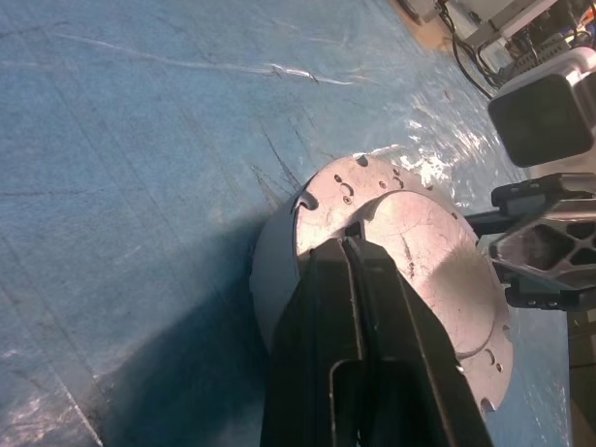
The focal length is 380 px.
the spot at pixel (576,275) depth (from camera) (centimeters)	12.8
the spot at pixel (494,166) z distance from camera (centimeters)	47.0
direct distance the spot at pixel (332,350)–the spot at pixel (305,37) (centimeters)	24.1
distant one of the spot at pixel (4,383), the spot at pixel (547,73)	spot at pixel (547,73)
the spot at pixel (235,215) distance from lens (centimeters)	14.0
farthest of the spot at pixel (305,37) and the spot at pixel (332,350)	spot at pixel (305,37)
